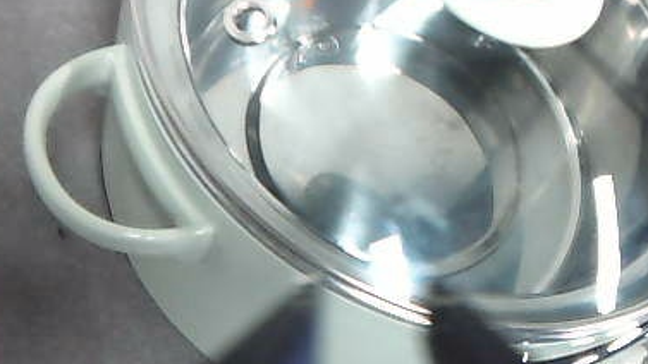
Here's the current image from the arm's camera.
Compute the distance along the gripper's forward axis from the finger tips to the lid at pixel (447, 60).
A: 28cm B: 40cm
A
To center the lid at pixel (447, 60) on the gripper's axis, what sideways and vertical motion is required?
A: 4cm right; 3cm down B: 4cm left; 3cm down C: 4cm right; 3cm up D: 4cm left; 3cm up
A
